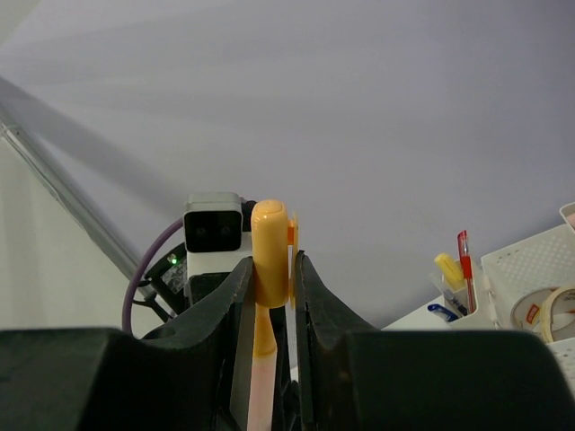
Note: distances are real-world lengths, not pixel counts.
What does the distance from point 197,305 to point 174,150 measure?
0.677 meters

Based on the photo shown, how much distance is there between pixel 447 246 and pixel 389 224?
0.408ft

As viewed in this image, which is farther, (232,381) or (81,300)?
(81,300)

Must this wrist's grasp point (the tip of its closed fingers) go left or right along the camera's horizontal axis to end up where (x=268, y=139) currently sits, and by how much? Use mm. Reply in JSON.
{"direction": "left", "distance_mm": 36}

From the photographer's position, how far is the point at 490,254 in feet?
1.779

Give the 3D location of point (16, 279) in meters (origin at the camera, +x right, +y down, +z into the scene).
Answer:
(-0.670, 0.151, 0.862)

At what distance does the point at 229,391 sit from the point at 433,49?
26.79 inches

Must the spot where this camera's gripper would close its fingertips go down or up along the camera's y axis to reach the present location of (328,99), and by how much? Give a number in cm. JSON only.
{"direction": "up", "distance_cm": 23.8}

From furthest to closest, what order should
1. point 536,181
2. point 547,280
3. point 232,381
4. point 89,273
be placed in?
1. point 89,273
2. point 536,181
3. point 547,280
4. point 232,381

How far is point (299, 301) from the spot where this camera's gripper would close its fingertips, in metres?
0.054

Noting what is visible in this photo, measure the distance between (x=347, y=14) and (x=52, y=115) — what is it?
621mm

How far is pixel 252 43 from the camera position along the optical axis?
25.27 inches

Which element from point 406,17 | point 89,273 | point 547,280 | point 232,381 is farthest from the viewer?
point 89,273

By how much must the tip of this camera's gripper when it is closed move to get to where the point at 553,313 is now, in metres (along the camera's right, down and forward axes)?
(0.335, 0.100, 0.288)

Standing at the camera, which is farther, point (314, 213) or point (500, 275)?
point (314, 213)

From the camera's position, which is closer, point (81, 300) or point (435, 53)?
point (435, 53)

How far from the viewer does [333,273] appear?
2.460 ft

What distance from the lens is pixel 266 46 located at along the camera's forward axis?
2.101ft

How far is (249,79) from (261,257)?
0.595m

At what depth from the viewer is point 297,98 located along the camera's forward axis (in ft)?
2.162

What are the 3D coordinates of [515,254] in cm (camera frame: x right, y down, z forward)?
(34.0, 5.5, 52.9)

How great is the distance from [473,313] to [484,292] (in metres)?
0.062

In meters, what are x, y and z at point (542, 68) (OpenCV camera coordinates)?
(0.429, -0.254, 0.596)

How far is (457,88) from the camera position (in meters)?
0.621

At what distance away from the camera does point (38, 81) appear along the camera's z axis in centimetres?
71.5

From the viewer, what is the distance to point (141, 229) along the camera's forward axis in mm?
778

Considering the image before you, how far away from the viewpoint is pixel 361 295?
75.6 centimetres
